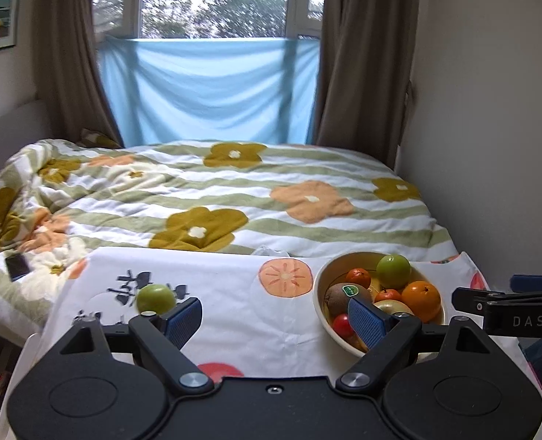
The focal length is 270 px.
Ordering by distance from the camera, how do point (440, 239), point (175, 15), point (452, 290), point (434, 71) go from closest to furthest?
point (452, 290), point (440, 239), point (434, 71), point (175, 15)

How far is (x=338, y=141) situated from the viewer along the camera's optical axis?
146.2 centimetres

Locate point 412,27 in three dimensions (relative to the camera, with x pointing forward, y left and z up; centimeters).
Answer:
(102.8, -72.9, 103.2)

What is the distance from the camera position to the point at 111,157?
1.097m

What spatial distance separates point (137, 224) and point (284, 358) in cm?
68.3

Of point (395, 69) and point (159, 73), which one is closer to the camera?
point (395, 69)

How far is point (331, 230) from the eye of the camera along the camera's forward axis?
805mm

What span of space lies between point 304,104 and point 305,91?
8.5 cm

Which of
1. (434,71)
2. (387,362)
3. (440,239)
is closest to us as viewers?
(387,362)

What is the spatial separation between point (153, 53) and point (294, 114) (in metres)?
0.914

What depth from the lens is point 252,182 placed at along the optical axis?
1.004 m

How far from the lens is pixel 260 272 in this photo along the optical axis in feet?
1.320

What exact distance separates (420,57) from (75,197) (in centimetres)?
171.0

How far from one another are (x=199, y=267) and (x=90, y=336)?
0.329m

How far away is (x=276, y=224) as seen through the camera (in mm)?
797

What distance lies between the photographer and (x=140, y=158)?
3.639 ft

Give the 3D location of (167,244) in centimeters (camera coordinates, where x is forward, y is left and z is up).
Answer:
(72.6, 28.8, -6.6)

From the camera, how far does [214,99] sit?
144.1 centimetres

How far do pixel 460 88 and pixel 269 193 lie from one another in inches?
36.30

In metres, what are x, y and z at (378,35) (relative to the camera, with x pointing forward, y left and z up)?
(1.098, -0.544, 0.965)

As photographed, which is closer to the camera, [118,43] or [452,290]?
[452,290]

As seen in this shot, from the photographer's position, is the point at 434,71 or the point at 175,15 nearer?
the point at 434,71

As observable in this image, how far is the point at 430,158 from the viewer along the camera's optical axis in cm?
111.5
